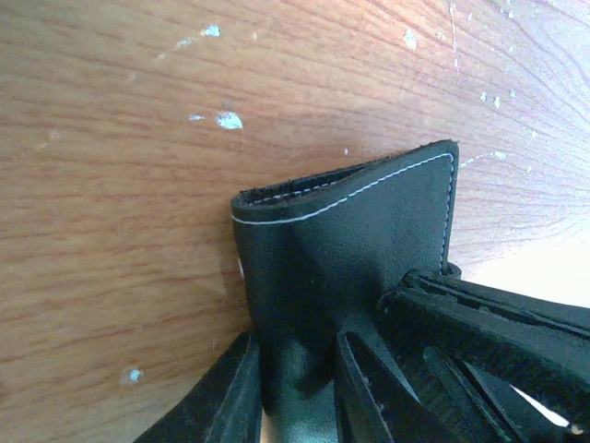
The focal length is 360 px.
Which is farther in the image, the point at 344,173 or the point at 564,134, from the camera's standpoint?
the point at 564,134

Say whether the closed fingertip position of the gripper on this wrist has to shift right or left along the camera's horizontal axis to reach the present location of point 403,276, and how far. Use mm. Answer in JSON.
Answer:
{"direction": "right", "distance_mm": 32}

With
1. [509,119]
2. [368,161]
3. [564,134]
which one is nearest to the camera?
[368,161]

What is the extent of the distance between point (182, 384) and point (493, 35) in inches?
6.41

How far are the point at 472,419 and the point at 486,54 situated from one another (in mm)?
129

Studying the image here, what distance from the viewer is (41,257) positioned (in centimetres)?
6.4

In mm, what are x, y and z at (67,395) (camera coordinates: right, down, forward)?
(-45, 35, 71)

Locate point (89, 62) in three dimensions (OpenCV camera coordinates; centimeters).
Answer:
(-3.6, -2.8, 6.3)

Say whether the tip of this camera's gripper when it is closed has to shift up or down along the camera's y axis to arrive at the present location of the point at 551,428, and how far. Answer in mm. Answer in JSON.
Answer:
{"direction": "down", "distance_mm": 18}

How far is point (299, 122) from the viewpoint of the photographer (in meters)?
0.092

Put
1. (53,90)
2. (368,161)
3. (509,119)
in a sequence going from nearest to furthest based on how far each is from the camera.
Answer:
(53,90)
(368,161)
(509,119)

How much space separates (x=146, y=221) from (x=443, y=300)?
0.071 metres

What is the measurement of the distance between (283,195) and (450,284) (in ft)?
0.160

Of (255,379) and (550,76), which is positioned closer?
(255,379)

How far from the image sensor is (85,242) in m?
0.068

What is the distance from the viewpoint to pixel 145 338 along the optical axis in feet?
0.258

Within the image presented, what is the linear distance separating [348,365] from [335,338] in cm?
1.6

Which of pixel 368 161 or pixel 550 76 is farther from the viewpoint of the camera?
pixel 550 76

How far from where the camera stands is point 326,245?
0.271 feet

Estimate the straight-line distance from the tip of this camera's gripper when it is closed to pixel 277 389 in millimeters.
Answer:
10

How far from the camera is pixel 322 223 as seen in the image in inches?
3.15

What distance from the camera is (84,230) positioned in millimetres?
67

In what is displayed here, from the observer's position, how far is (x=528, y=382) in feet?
0.233

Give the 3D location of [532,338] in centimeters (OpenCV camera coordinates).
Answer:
(4.9, 2.4, 7.3)

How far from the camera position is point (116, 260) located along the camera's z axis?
7.2 centimetres

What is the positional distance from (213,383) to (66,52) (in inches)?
2.49

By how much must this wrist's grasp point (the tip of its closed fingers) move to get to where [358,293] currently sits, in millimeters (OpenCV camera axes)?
(16, -16, 0)
